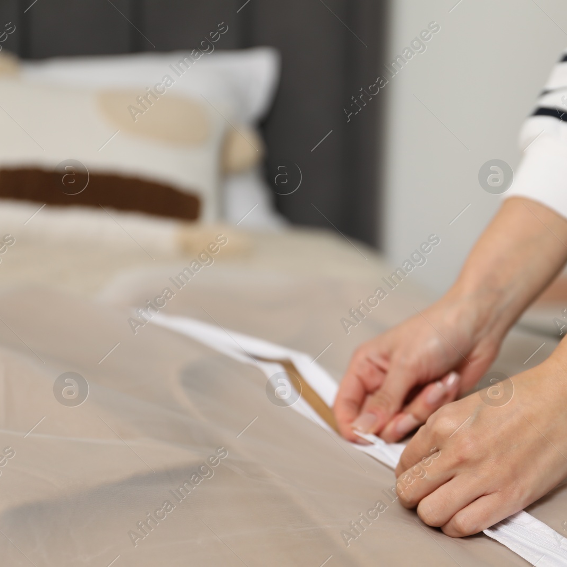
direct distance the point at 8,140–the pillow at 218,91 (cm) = 41
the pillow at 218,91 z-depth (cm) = 171
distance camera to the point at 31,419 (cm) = 64
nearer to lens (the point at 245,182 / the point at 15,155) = point at 15,155
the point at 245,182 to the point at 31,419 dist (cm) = 117
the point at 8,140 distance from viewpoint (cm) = 146
